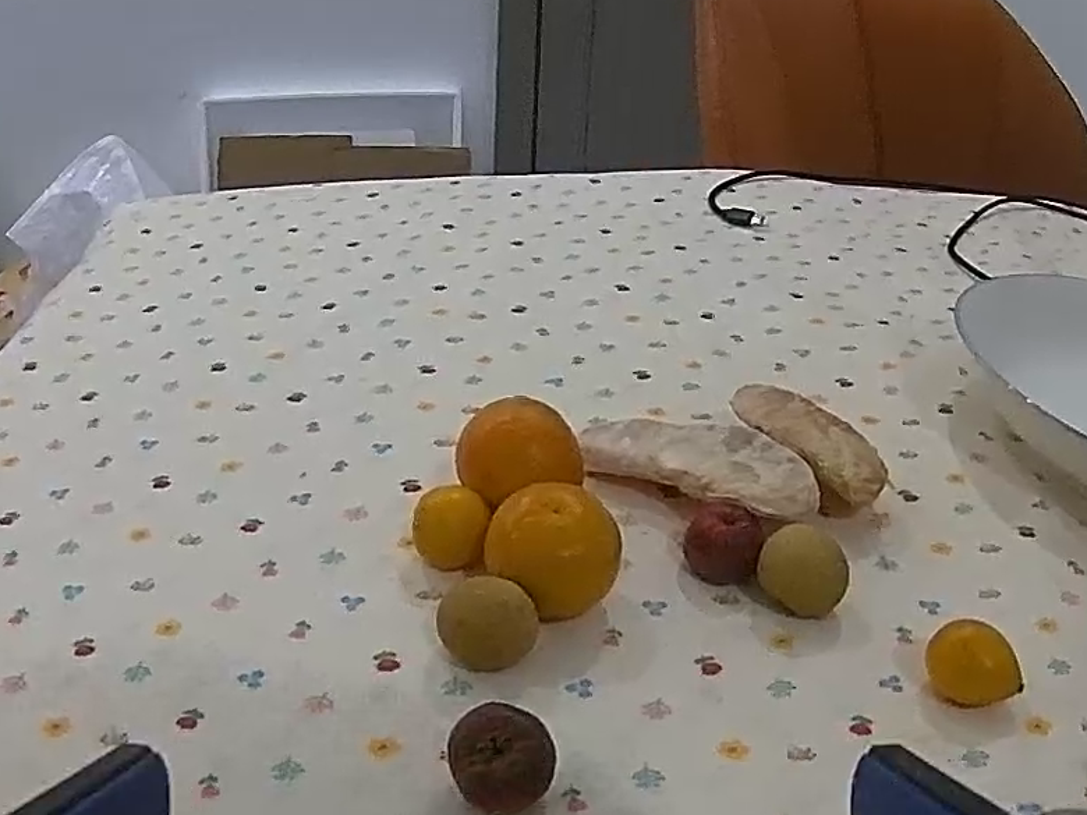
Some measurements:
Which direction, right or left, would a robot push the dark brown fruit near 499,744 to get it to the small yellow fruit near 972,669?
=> Right.
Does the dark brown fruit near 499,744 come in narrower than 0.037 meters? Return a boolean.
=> True
